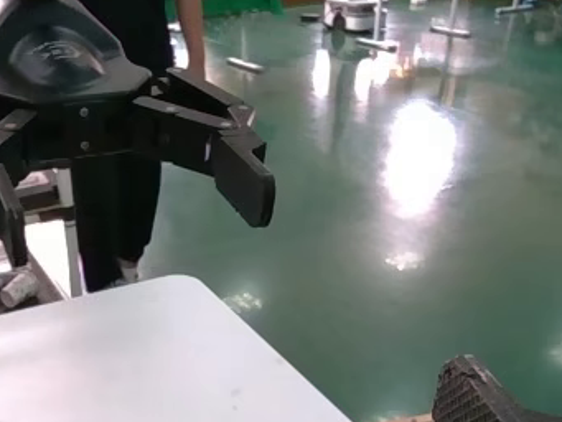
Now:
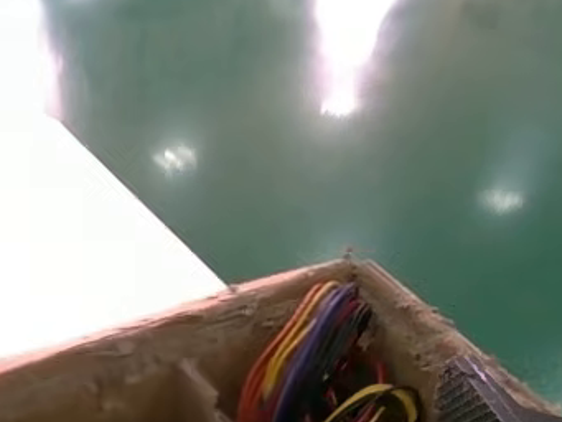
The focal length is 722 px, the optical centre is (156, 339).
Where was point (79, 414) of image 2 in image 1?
out of view
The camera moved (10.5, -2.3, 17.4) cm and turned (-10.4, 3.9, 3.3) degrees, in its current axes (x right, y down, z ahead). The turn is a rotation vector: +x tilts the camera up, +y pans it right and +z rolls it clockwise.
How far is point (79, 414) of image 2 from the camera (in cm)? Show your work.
In image 1: out of view, so can't triangulate
Depth ≈ 33.3 cm
